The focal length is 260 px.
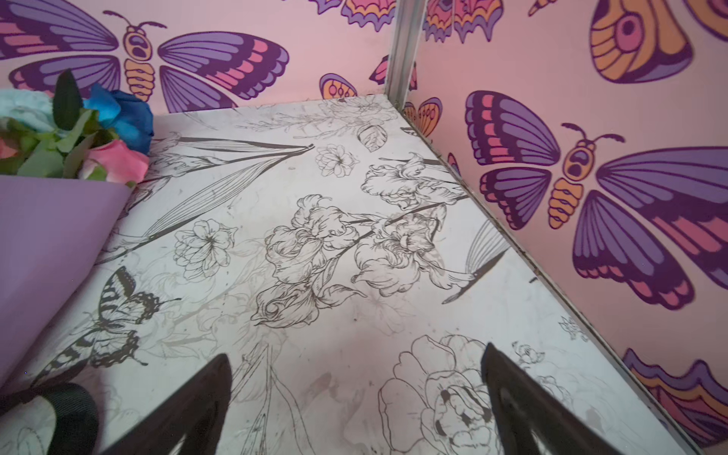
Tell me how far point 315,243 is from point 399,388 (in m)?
0.134

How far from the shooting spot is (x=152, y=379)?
6.81 inches

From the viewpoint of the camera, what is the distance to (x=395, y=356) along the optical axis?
0.195 metres

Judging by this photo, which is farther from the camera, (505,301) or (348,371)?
(505,301)

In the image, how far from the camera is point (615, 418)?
0.182 m

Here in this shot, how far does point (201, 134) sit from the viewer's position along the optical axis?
0.348 meters

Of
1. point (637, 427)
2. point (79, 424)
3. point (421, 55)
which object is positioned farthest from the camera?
point (421, 55)

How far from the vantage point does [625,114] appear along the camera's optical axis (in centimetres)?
21.2

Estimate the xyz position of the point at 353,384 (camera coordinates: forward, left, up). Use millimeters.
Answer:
(181, 2, -108)

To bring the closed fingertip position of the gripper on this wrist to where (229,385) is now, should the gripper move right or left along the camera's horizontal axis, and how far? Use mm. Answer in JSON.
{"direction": "left", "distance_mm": 46}

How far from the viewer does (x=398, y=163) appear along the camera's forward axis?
34.3 centimetres

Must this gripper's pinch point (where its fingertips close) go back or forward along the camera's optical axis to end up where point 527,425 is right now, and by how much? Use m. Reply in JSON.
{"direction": "back", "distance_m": 0.020}

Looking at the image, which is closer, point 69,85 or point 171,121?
point 69,85

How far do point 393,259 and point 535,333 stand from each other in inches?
5.15

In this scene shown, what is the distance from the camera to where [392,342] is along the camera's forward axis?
0.201 meters

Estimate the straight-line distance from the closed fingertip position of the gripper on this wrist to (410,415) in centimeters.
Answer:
11.3

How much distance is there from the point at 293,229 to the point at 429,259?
13.9 cm

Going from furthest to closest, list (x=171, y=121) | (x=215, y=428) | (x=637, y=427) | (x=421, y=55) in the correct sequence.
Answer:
(x=421, y=55)
(x=171, y=121)
(x=637, y=427)
(x=215, y=428)

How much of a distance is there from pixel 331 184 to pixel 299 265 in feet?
0.357

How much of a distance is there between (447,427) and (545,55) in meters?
0.327

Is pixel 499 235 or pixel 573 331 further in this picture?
pixel 499 235

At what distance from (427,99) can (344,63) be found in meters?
0.157

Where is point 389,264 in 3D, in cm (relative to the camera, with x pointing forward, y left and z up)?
(24.5, -3.0, -3.9)

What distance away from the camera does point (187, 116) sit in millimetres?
370

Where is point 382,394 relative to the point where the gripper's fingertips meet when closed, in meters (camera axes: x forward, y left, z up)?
(0.085, -0.018, -0.062)

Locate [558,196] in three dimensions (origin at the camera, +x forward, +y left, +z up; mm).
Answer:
(276, -217, 25)

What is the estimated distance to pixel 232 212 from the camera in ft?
0.879
